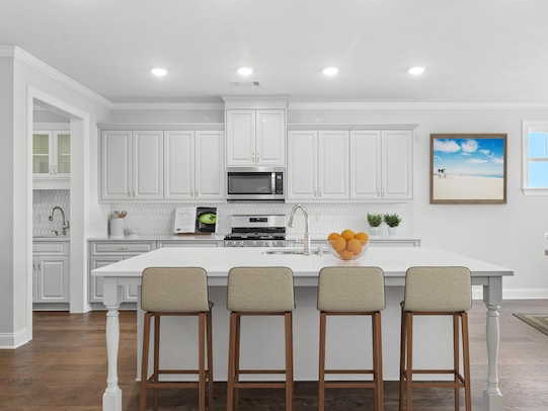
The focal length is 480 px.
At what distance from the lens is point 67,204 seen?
6.34 metres

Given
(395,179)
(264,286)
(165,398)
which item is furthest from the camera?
(395,179)

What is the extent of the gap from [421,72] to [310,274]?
3044 millimetres

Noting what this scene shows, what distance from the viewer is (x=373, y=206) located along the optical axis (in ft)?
20.8

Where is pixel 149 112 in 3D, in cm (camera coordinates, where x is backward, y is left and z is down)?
(-656, 169, -126)

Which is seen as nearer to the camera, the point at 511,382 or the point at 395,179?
the point at 511,382

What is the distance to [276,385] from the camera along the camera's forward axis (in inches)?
107

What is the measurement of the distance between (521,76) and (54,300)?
5.86 meters

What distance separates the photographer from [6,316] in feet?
14.2

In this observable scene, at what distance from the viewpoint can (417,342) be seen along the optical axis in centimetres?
326

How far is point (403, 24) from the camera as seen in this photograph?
3.62m

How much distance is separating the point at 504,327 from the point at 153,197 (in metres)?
4.35

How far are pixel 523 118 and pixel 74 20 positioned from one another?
551 centimetres

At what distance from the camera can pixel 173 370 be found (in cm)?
329

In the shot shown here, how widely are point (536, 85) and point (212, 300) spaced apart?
445 cm

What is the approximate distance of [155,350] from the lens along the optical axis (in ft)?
9.89

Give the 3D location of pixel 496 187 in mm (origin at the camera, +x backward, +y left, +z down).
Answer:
(-6243, -2960, -235)

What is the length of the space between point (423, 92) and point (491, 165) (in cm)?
144

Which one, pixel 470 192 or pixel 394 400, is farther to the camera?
pixel 470 192

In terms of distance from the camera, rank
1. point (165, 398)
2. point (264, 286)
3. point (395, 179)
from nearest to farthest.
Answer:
point (264, 286), point (165, 398), point (395, 179)

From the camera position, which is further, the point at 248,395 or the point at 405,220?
the point at 405,220

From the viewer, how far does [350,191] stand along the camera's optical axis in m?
6.02

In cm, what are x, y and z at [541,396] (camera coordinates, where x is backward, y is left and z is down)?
(-310, -178, 127)
